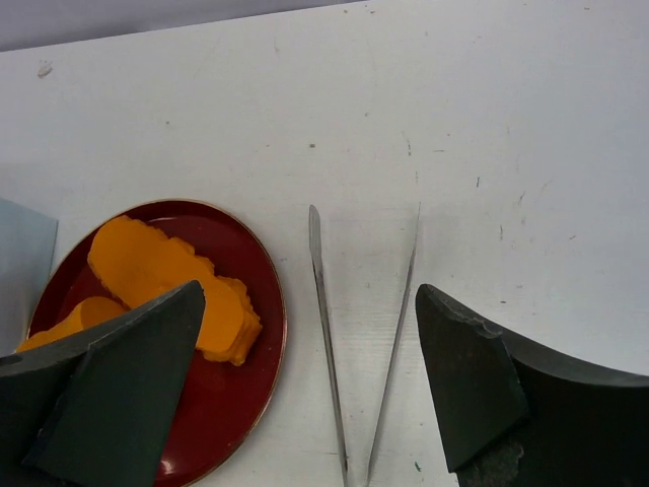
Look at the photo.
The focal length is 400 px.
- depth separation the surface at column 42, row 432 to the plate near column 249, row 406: 12 inches
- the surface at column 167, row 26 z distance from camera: 23 inches
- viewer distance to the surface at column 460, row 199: 16 inches
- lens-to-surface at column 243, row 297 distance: 15 inches
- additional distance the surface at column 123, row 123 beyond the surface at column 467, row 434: 18 inches
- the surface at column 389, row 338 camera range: 15 inches
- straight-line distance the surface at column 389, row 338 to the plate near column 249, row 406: 6 inches
